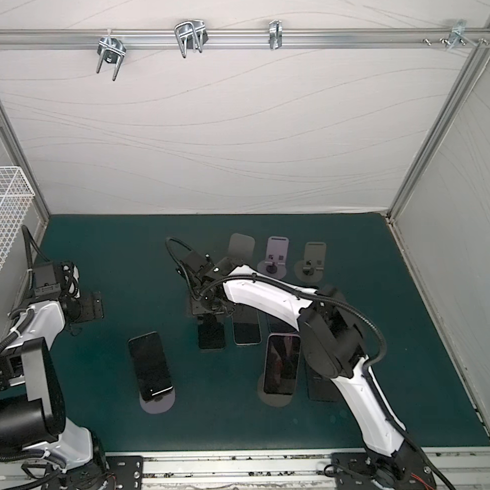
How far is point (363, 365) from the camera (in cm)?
59.2
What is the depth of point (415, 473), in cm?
74.4
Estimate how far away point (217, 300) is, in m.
0.730
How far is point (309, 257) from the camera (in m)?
1.033
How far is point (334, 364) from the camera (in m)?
0.570
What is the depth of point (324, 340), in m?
0.568
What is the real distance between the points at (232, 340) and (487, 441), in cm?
59.9
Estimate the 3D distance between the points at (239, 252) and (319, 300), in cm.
43.4
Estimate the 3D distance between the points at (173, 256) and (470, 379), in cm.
82.6
